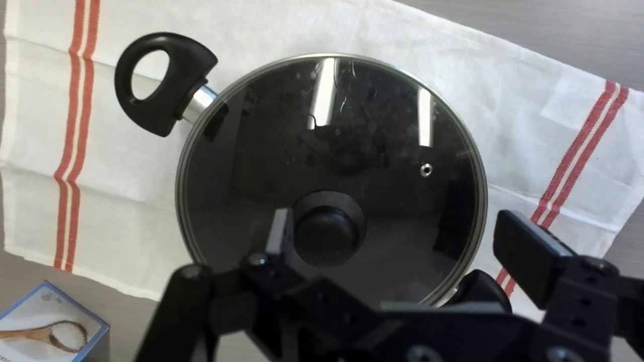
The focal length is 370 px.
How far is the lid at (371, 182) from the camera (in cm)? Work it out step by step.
Real span ≈ 23.1 cm
Endpoints: (187, 142), (485, 208)
Span in pixels = √((485 − 187)² + (208 − 142)²) = 305 px
Distance from the camera = focal length × real span ÷ span in pixels = 370 × 23.1 ÷ 305 = 28.0 cm
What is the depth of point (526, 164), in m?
0.385
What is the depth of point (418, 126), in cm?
25.9
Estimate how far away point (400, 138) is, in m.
0.259
